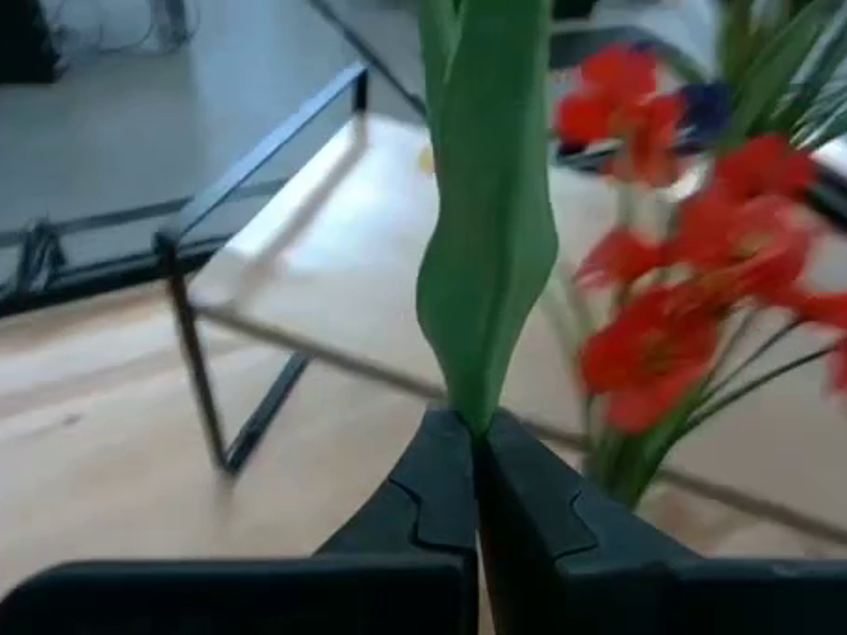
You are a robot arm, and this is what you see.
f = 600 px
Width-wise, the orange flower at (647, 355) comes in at 3cm.
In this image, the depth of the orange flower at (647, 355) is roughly 15cm.
